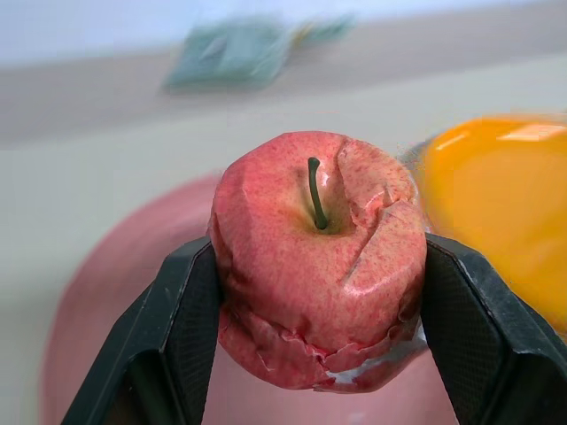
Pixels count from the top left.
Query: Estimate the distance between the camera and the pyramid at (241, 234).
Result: I'd need a view that shows the pyramid, and this one doesn't.
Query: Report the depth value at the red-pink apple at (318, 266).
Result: 7.5 centimetres
